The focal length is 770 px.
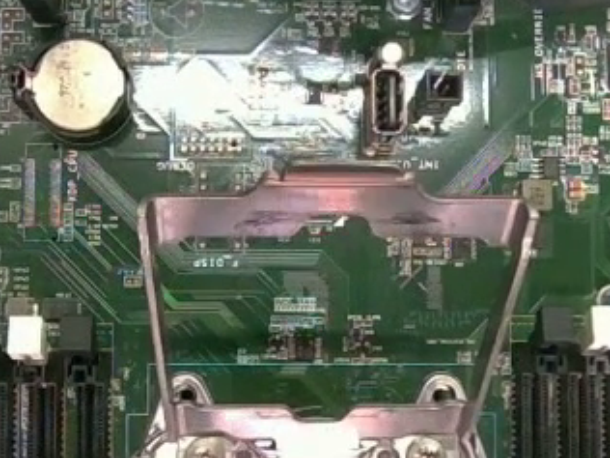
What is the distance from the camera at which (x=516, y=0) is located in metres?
0.183

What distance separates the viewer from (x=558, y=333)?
0.502 ft

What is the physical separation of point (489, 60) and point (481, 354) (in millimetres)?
67

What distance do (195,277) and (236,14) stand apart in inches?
2.37

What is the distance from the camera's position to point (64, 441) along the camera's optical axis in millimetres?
159

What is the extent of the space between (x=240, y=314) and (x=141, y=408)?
0.098 feet

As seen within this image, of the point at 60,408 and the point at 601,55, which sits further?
the point at 601,55

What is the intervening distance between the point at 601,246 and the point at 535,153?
0.026 m

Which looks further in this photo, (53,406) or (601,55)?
(601,55)

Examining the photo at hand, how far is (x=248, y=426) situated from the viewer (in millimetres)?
160

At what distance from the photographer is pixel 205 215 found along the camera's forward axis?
0.169 meters

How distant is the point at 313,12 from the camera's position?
0.180 m

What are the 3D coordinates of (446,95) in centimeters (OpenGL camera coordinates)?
(3.1, 2.8, -17.0)

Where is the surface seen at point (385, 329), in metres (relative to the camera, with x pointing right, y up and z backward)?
(0.018, -0.022, -0.169)

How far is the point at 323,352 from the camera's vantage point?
167mm

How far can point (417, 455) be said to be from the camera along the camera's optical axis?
0.160 meters

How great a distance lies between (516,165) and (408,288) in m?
0.038

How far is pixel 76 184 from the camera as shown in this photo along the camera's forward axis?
0.170 metres

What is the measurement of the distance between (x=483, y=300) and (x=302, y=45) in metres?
0.070

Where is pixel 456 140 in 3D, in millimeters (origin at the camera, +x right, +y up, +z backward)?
(34, 20, -177)
